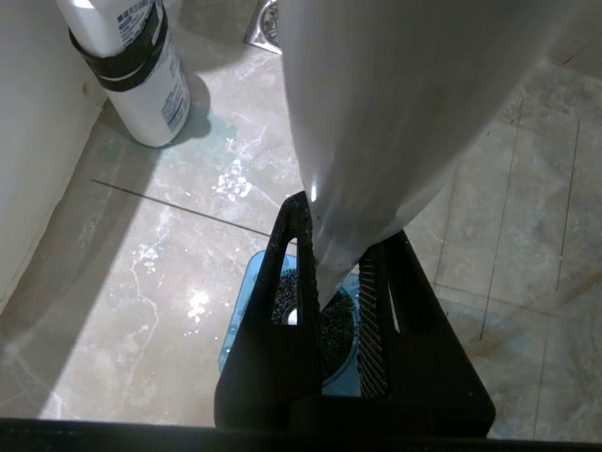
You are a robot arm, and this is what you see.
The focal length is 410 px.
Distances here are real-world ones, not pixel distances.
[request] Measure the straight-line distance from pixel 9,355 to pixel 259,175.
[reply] ~336 millimeters
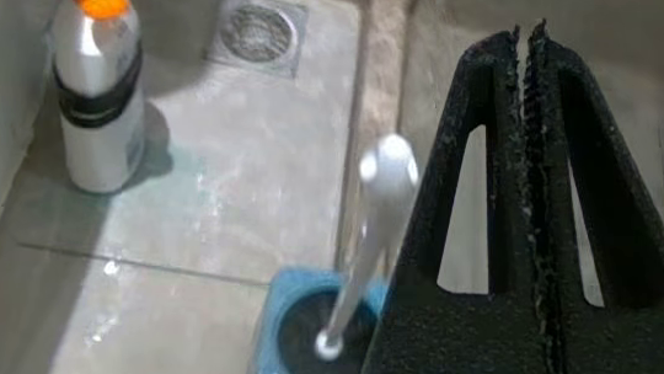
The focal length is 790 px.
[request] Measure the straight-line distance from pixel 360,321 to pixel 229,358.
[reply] ~190 millimeters
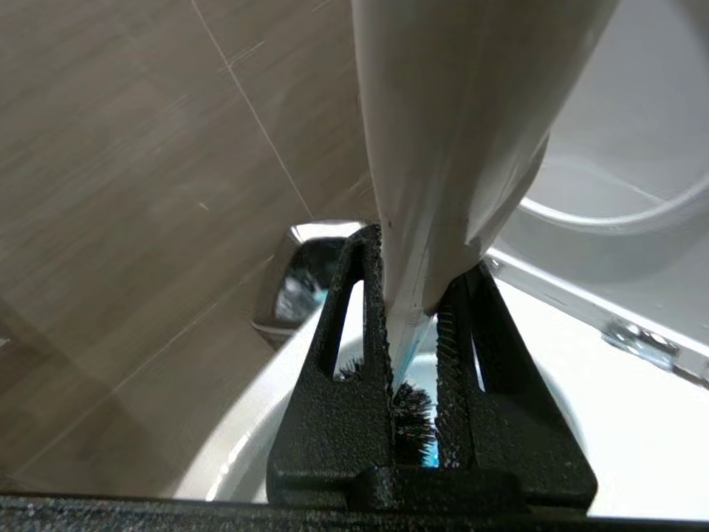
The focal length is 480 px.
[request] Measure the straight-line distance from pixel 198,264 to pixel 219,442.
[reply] ~360 millimeters
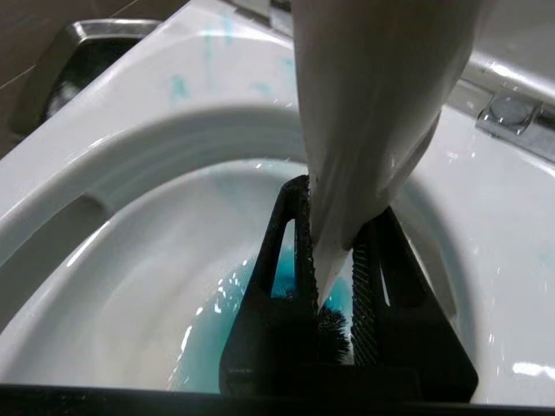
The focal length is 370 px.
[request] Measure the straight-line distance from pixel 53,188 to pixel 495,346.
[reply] ~282 millimeters
